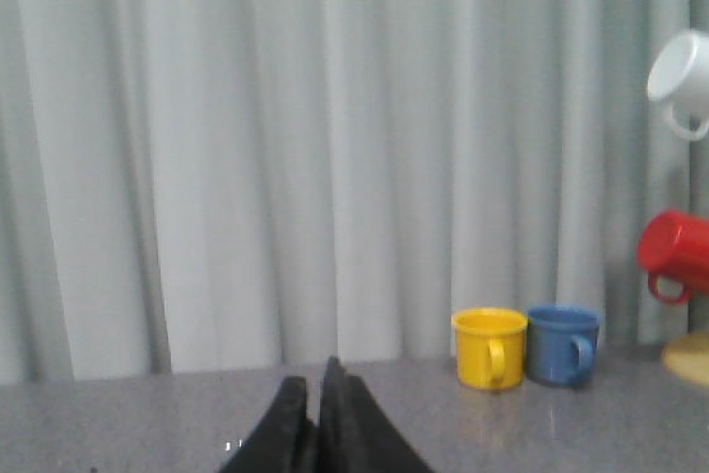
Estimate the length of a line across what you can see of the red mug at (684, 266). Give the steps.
Real size: about 9.1 cm
Opposite edges: (684, 213), (684, 301)
Apparent size = 301 - 213 = 88 px
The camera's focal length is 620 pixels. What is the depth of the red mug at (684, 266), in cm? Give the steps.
Distance = focal length * real size / apparent size = 620 * 9.1 / 88 = 64.1 cm
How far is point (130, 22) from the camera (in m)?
0.655
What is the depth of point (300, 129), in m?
0.686
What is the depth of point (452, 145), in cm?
69.5
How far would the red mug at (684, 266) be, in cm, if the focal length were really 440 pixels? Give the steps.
Distance = focal length * real size / apparent size = 440 * 9.1 / 88 = 45.5 cm
